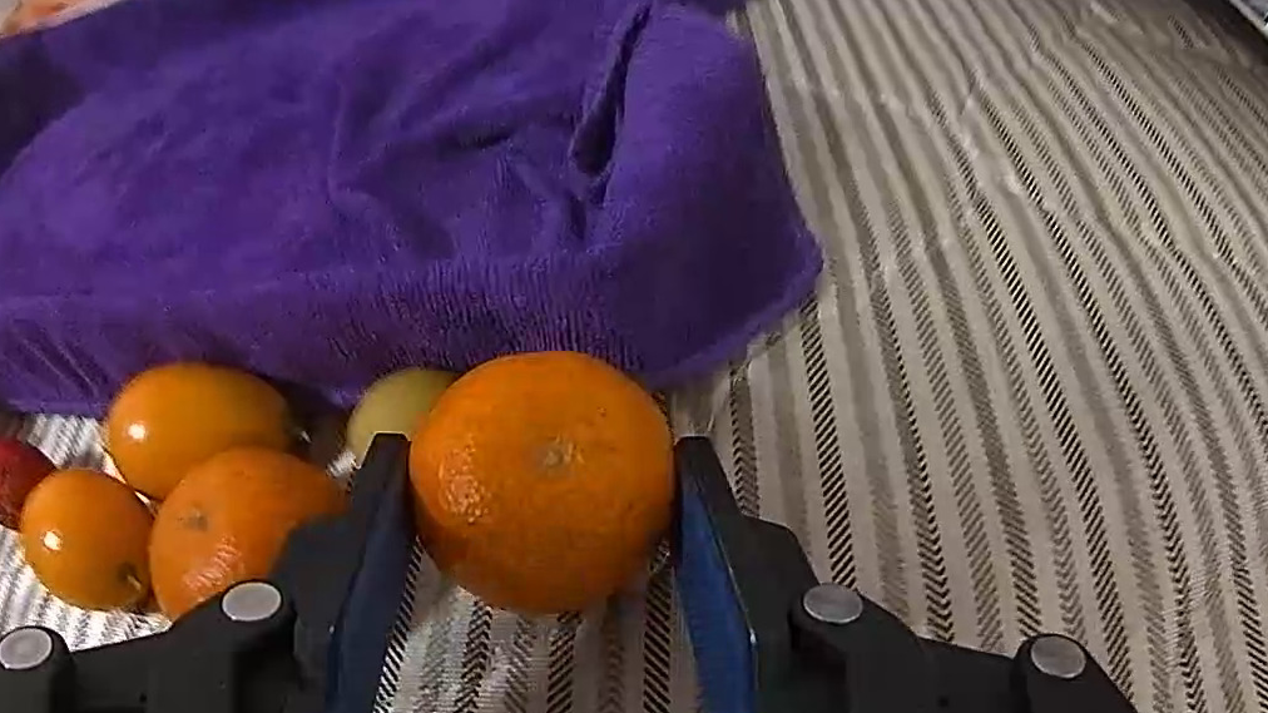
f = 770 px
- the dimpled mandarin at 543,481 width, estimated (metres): 0.04
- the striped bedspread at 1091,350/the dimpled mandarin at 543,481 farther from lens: striped bedspread
